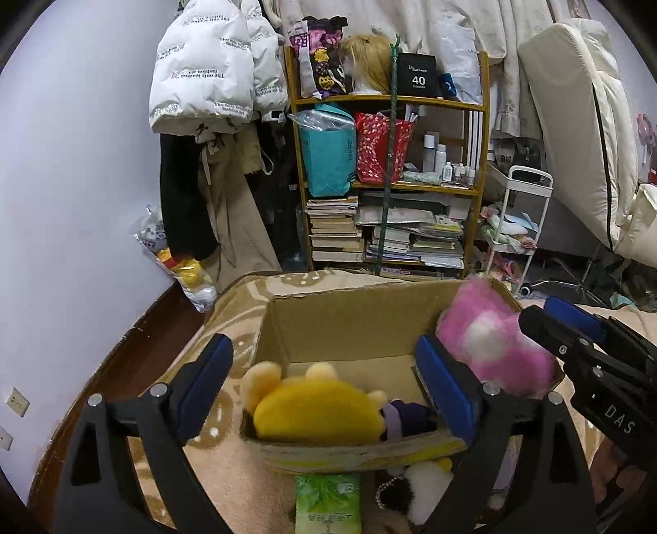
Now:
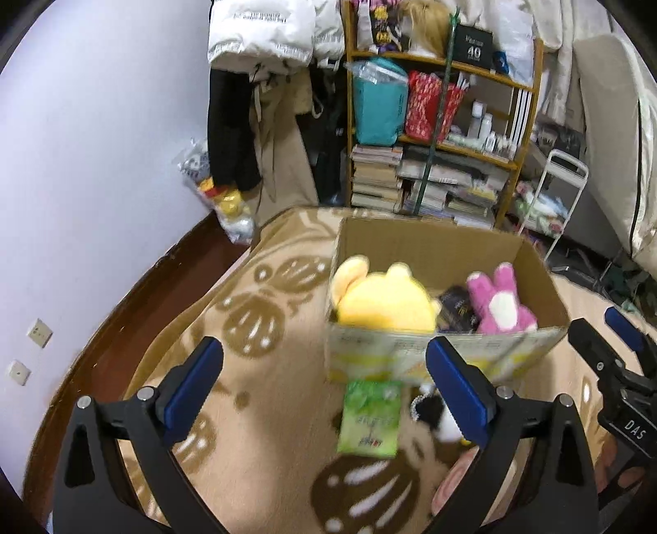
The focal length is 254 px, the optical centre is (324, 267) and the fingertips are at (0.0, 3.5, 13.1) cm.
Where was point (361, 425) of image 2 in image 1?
[315, 522]
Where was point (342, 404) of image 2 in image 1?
[295, 499]
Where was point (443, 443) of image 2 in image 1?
[418, 525]
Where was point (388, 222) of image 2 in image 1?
[326, 294]
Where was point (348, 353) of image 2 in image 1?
[282, 459]
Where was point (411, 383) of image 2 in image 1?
[374, 470]
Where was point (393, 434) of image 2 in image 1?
[354, 528]
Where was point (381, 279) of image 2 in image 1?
[299, 383]
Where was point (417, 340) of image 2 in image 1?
[354, 450]
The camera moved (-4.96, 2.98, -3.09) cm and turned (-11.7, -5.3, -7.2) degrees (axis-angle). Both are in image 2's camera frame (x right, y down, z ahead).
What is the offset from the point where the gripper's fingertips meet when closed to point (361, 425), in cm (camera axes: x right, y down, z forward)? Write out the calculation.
Match in image 1: (315, 522)
Lens distortion: too large to triangulate
Depth by eye ≈ 19.0 cm
Right of the camera ≈ 3.2 cm
Down from the camera ≈ 13.9 cm
Offset = (right, down, depth) - fingertips = (3.2, 13.9, 19.0) - (0.0, 3.5, 13.1) = (3.2, 10.4, 5.9) cm
Would closing now pinch that exact spot? no
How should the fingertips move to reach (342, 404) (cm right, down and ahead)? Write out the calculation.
Match in image 1: (295, 499)
Lens distortion: too large to triangulate
Depth by eye ≈ 23.3 cm
Right of the camera ≈ 1.8 cm
Down from the camera ≈ 14.0 cm
Offset = (right, down, depth) - fingertips = (1.8, 14.0, 23.3) - (0.0, 3.5, 13.1) = (1.8, 10.5, 10.2) cm
Would closing now pinch that exact spot? no
